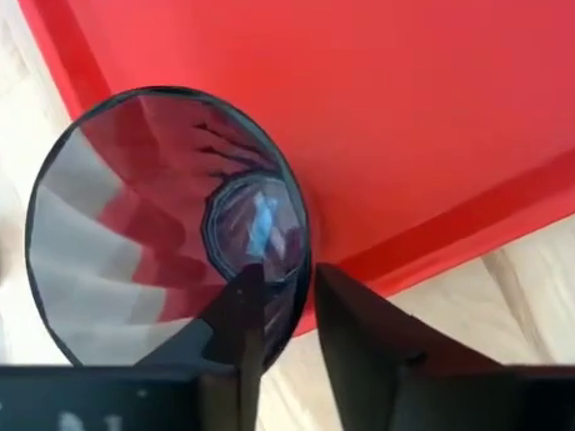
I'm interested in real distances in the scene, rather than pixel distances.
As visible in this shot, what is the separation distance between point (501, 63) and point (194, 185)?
147 millimetres

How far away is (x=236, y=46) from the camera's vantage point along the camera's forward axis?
21.7 cm

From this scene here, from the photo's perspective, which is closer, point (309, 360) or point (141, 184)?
point (141, 184)

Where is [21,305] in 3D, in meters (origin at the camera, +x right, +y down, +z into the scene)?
(-0.180, 0.061, 0.259)

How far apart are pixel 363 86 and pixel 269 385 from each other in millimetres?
162

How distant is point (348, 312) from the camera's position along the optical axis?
0.080 meters

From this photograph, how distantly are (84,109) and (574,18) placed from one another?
24.2 cm

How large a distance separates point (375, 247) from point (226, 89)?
115 mm

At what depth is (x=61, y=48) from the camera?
0.230 m

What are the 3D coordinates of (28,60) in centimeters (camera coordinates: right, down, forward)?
(-17.3, -10.3, 25.4)

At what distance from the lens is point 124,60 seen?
0.771ft

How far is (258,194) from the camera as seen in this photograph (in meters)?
0.188

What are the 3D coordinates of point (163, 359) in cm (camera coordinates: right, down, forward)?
(-1.9, 2.2, 5.9)

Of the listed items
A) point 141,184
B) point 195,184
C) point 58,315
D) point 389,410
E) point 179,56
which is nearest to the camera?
point 389,410

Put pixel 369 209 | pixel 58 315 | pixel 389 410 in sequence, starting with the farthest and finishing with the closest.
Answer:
pixel 369 209 → pixel 58 315 → pixel 389 410

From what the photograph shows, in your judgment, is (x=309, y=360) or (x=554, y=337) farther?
(x=309, y=360)

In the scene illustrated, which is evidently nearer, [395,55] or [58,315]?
[58,315]

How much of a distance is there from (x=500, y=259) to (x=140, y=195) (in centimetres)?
15.8

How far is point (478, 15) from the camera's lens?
0.189m

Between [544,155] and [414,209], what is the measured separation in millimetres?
58

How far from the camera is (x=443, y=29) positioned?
0.192m

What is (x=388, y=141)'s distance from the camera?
0.199 m

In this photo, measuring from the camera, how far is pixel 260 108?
0.214m
